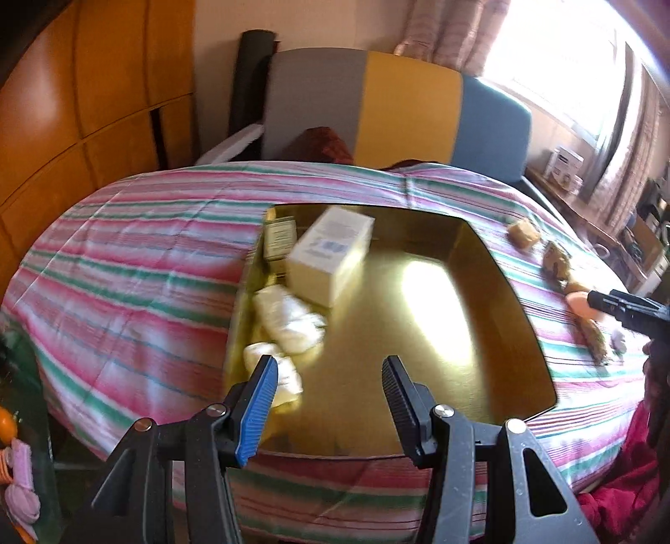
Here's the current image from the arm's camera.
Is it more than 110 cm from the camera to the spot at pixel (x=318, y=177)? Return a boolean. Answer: False
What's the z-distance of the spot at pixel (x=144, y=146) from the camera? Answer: About 73.4 cm
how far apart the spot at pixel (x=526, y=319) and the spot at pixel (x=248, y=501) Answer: About 29.9 cm
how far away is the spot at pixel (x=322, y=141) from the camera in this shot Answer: About 80.6 cm
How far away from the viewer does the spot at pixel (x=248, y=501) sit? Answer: About 13.8 cm
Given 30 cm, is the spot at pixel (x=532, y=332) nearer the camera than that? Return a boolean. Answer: True
